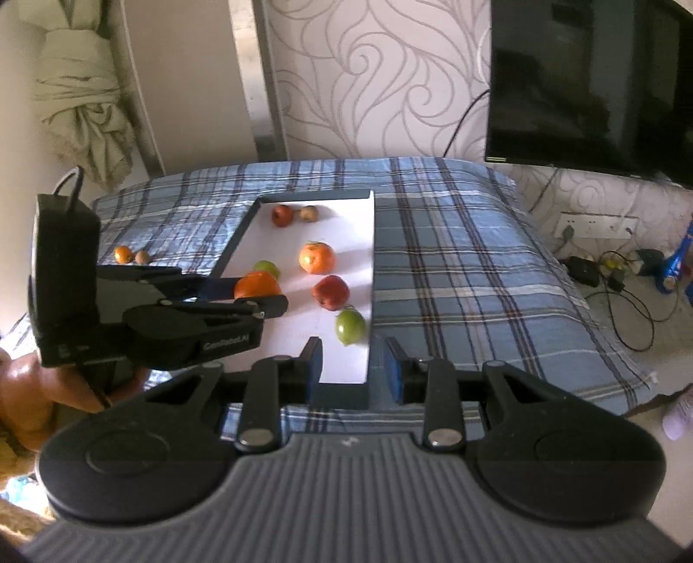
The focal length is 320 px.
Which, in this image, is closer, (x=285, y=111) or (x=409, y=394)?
(x=409, y=394)

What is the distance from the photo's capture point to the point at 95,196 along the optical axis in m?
0.652

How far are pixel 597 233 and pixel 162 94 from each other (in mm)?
1280

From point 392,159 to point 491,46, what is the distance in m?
0.314

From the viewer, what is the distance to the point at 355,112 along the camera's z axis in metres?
0.672

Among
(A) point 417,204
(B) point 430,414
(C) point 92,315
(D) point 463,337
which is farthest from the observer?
(A) point 417,204

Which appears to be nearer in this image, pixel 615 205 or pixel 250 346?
pixel 250 346

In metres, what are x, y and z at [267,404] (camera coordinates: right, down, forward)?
(-0.019, 0.032, 0.067)

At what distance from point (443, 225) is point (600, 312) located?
0.693 m

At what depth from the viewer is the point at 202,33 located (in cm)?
50.2

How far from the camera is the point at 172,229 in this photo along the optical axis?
1.651 feet

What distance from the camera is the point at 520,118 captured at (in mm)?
555

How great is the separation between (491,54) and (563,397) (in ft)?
2.126

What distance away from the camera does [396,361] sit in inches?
3.95

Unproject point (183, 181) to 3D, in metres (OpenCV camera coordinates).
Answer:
(-0.353, -0.179, 0.595)

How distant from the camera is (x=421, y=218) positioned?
0.452 meters

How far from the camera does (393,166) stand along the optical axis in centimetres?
57.9

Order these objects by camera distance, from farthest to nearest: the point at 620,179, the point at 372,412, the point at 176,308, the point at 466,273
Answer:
the point at 620,179 > the point at 466,273 > the point at 372,412 > the point at 176,308

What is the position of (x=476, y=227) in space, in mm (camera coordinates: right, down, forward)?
(175, -55, 427)

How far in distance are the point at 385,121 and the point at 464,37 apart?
274 millimetres

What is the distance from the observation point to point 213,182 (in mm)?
587

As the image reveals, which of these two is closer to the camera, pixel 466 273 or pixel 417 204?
pixel 466 273

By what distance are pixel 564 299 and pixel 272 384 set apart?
0.358 m
